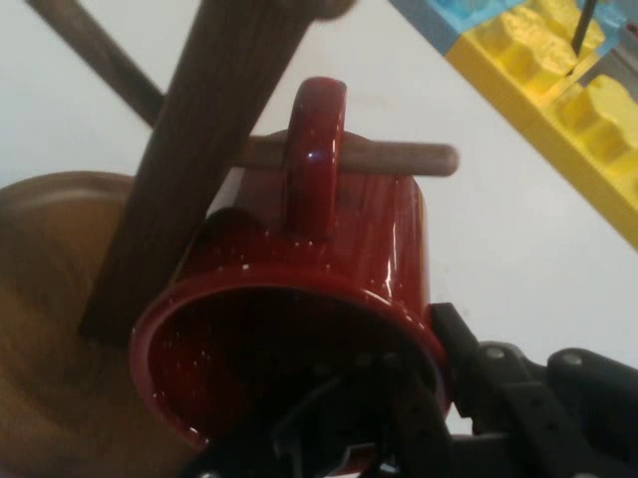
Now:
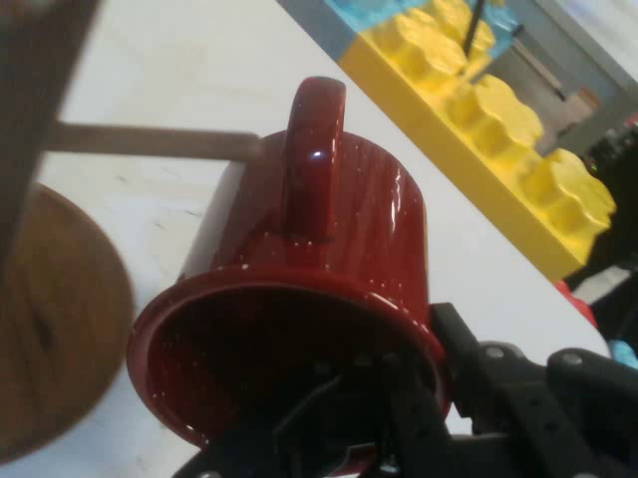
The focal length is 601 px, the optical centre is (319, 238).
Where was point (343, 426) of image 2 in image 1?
moved
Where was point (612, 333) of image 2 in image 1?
out of view
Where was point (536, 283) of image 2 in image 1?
out of view
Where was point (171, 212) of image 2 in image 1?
hidden
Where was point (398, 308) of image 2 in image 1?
moved
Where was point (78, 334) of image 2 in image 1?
hidden
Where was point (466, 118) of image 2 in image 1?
[577, 120]
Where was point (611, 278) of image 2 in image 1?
out of view
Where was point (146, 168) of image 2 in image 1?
hidden
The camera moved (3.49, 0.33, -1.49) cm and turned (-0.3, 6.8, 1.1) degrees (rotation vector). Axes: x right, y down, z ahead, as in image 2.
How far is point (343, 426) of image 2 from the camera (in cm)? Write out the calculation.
Same point in image 1: it moved, so can't triangulate
Depth by eye ~ 13.6 cm
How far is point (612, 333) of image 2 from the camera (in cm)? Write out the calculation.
Same point in image 1: out of view, so can't triangulate
Depth by eye ~ 110.7 cm
